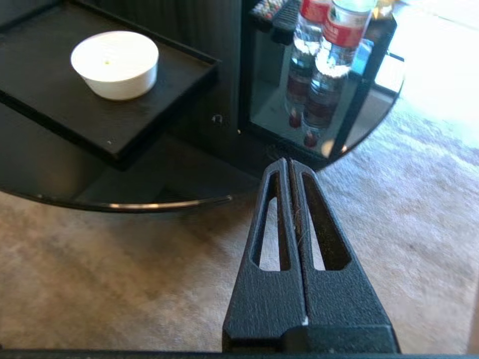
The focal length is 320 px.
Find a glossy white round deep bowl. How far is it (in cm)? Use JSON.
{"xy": [115, 56], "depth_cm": 50.0}
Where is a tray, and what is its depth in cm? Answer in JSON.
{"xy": [11, 61], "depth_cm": 51.0}
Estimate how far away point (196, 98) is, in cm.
50.9
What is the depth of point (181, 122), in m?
0.478
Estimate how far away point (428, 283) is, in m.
0.814
